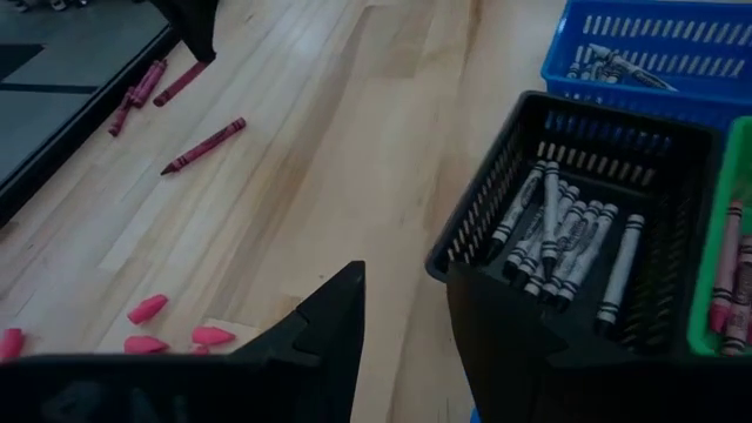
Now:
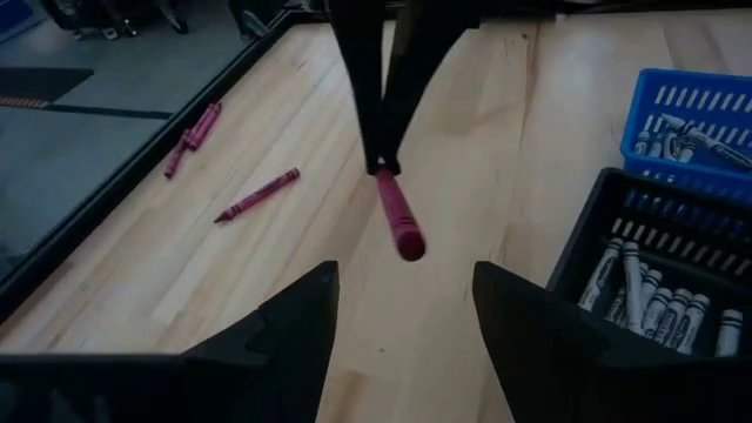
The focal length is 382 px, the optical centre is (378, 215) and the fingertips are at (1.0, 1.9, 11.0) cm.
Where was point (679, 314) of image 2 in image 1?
[590, 222]
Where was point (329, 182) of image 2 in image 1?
[275, 129]
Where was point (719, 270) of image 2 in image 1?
[629, 182]
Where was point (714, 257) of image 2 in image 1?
[624, 170]
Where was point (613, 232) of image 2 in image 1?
[539, 155]
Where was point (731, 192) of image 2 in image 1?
[652, 109]
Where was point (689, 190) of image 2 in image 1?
[611, 109]
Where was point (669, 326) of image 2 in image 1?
[580, 233]
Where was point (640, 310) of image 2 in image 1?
[555, 220]
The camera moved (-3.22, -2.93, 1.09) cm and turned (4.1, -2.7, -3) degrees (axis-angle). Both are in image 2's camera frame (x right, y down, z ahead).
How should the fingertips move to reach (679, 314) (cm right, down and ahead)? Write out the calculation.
Same point in image 1: (590, 222)
Lens distortion: small
With the camera's turn undone = (590, 222) rotated by (-4.1, 2.7, 3) degrees = (614, 262)
Disparity in x = 614 − 679 = -65 px
Pixels from centre = 614 − 378 = 236 px
Depth = (focal length × move right − pixels from centre × move ahead) ÷ disparity = (382 × (-3.22) − 236 × 1.09) ÷ (-65) = (-1230.04 − 257.24) ÷ (-65) = -1487.28 ÷ (-65) = 22.9 cm
Right of the camera ≈ 18.3 cm
Down from the camera ≈ 6.0 cm
From the fingertips = (right, down, depth) − fingertips = (18.3, 6.0, 22.9) − (1.0, 1.9, 11.0) = (17.3, 4.1, 11.9) cm
If I closed now, would that point be between the fingertips? no
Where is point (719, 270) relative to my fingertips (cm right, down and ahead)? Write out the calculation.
Same point in image 1: (629, 182)
Lens distortion: small
With the camera's turn undone = (629, 182) rotated by (-4.1, 2.7, 3) degrees = (656, 223)
Disparity in x = 656 − 719 = -63 px
Pixels from centre = 656 − 378 = 278 px
Depth = (focal length × move right − pixels from centre × move ahead) ÷ disparity = (382 × (-3.22) − 278 × 1.09) ÷ (-63) = (-1230.04 − 303.02) ÷ (-63) = -1533.06 ÷ (-63) = 24.3 cm
Right of the camera ≈ 22.0 cm
Down from the camera ≈ 3.6 cm
From the fingertips = (right, down, depth) − fingertips = (22.0, 3.6, 24.3) − (1.0, 1.9, 11.0) = (21.0, 1.7, 13.3) cm
If I closed now, would that point be between the fingertips? no
